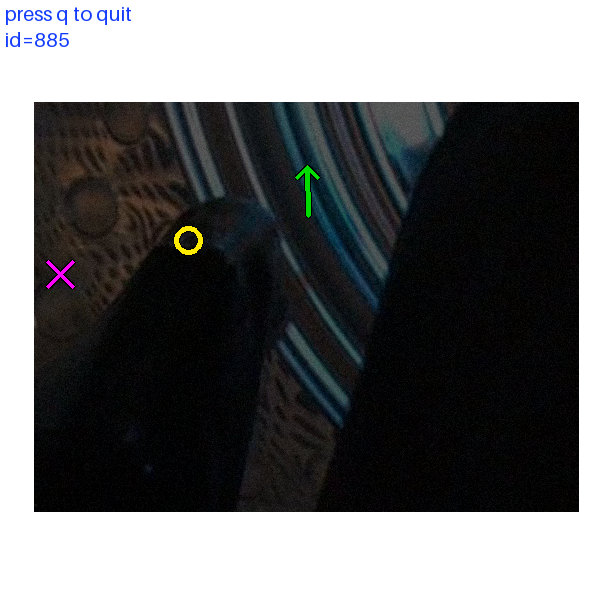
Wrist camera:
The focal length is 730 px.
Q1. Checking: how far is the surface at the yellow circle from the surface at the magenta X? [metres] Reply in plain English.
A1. Best guess: 0.247 m.

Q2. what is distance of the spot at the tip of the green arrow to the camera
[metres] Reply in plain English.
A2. I'd say 0.381 m.

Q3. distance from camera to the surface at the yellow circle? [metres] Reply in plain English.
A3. It's about 0.084 m away.

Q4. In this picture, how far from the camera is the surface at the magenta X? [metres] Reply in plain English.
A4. That's 0.314 m.

